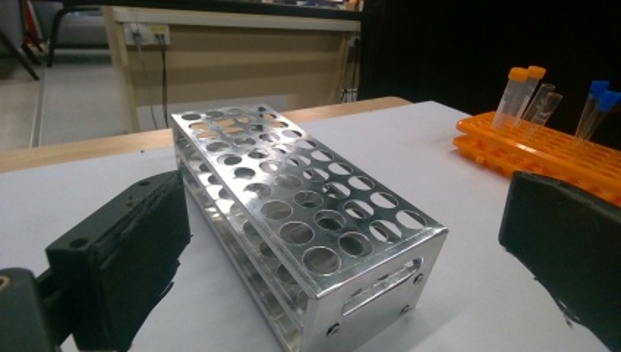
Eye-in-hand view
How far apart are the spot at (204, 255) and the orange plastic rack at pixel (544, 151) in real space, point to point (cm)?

40.7 centimeters

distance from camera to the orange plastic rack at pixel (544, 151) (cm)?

38.8 centimeters

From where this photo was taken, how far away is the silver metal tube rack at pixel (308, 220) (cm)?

18.7 centimeters

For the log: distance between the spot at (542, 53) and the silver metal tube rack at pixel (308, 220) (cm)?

118.4 centimeters

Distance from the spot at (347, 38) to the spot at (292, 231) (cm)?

189.4 centimeters

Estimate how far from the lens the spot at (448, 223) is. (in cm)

32.5 centimeters

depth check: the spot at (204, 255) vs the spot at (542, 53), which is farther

The spot at (542, 53)

